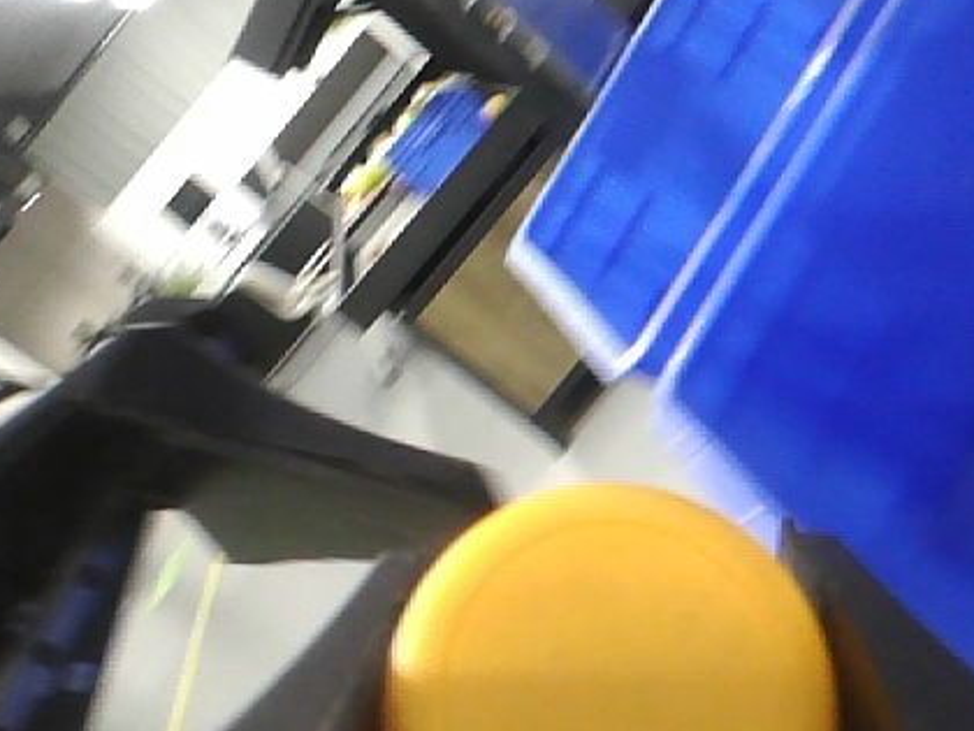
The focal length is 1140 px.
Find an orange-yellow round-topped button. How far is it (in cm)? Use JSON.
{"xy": [611, 711], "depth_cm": 9.1}
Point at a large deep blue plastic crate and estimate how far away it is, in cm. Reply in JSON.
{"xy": [664, 165], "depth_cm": 97.3}
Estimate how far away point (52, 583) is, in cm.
19.5
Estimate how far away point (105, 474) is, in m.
0.197
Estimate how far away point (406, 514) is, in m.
0.203
